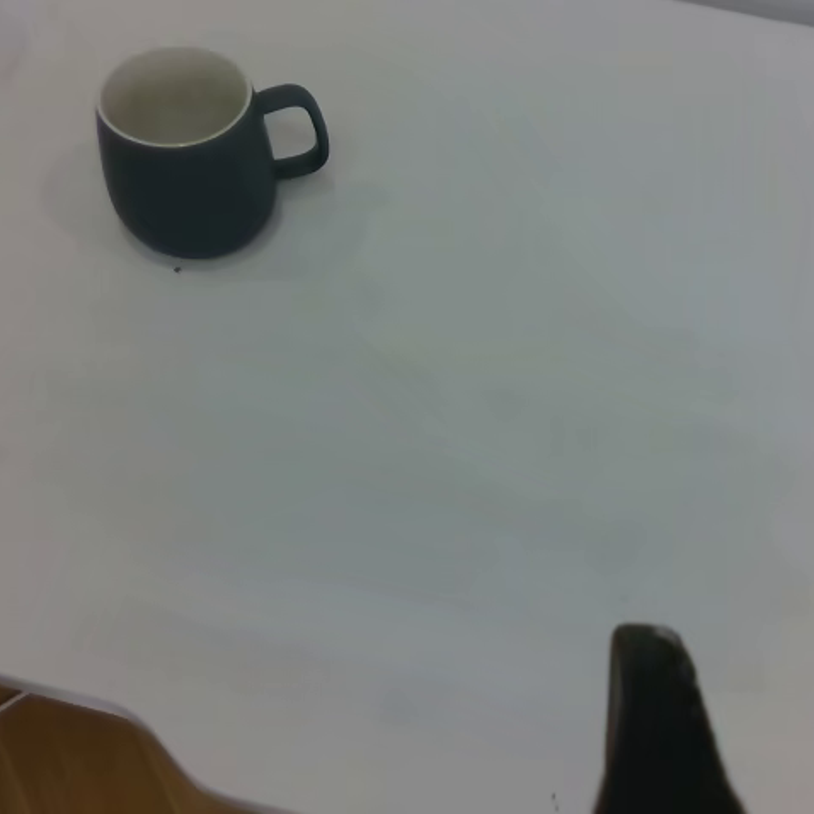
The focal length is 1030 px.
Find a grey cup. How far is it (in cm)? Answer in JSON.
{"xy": [191, 155], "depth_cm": 52.8}
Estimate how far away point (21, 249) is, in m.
0.59
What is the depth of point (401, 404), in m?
0.55
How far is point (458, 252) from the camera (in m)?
0.61
